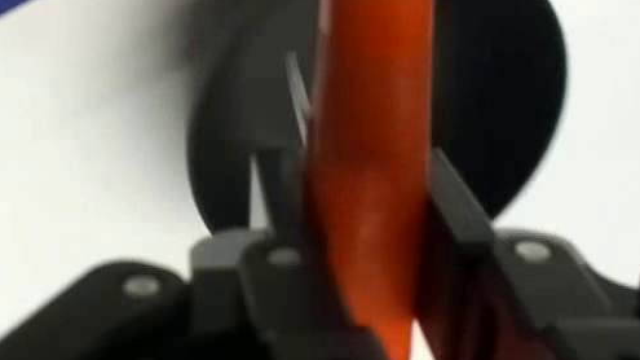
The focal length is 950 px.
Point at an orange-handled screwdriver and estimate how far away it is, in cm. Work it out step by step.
Location: (374, 70)
Edges: (315, 99), (431, 107)
Size in pixels = sqrt((431 - 315)**2 + (107 - 99)**2) = 116 px
True size ~ 1.8 cm
Distance from the camera = focal length * true size / size in pixels = 950 * 1.8 / 116 = 14.7 cm
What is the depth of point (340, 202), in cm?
15.0
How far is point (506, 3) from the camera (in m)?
0.346
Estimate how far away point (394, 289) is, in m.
0.152
